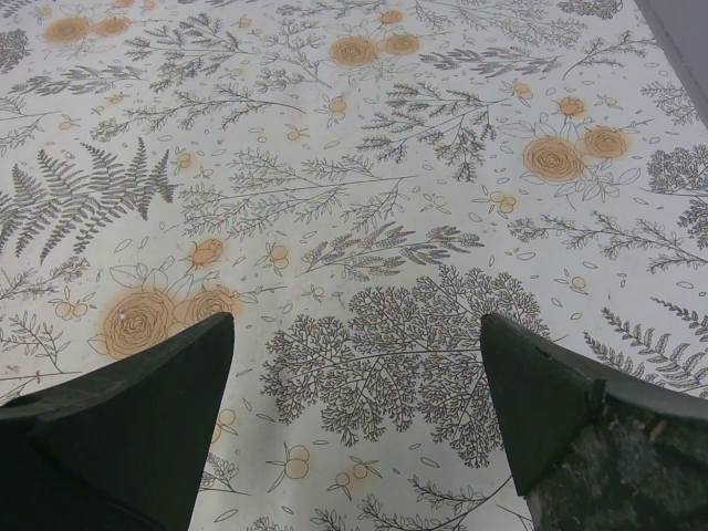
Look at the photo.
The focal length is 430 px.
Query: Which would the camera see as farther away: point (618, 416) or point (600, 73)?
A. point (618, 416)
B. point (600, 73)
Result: B
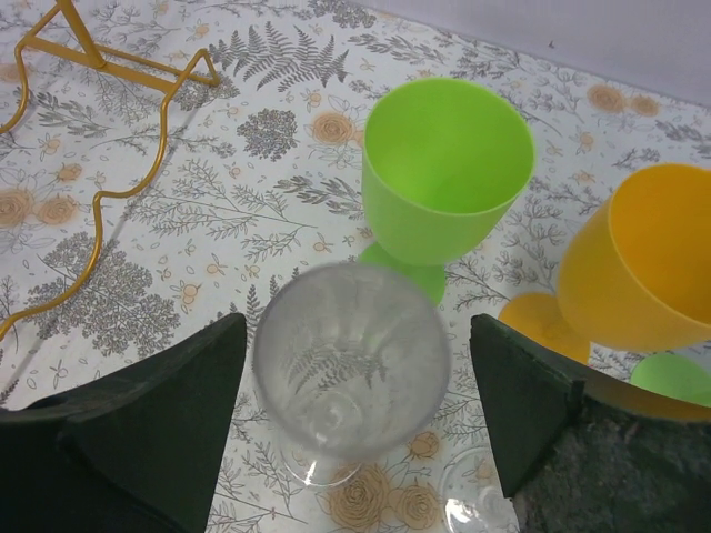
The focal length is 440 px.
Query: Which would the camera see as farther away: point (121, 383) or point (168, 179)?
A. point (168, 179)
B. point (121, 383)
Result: A
